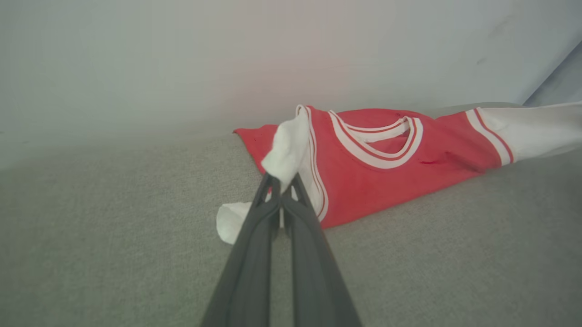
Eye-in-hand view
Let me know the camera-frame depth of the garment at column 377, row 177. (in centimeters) approximately 25.5 centimeters
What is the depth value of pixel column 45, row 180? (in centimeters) approximately 21.5 centimeters
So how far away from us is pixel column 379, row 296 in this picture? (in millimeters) approximately 167 millimeters
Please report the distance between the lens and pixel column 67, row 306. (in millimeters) approximately 140 millimeters
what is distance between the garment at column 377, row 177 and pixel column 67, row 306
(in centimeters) approximately 28.8 centimeters
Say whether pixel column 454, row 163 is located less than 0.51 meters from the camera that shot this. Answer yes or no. yes
